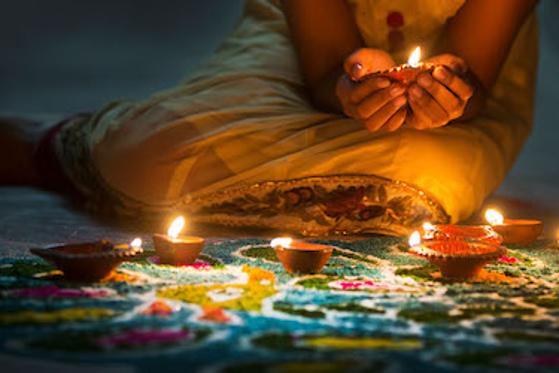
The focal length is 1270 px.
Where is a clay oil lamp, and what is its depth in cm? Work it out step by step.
Pixel: (88, 258)
Endpoints: (30, 251), (140, 252)
Span in pixels = sqrt((140 - 30)^2 + (252 - 251)^2) = 110 px
True span ≈ 9.8 cm
Depth = focal length * true span / span in pixels = 1270 * 9.8 / 110 = 113.1 cm
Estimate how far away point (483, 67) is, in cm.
149.4
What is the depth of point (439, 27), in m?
1.58
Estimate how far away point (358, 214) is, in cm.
144.8
